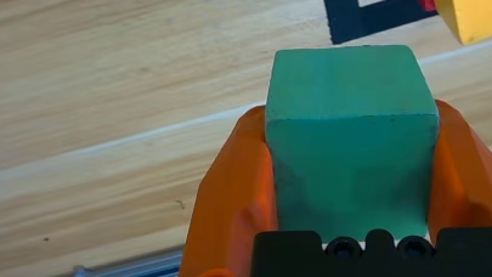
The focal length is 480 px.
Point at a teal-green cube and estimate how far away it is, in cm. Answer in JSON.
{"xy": [351, 117], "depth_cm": 11.6}
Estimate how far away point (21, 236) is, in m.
0.351
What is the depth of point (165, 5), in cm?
26.7
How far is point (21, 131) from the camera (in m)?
0.301
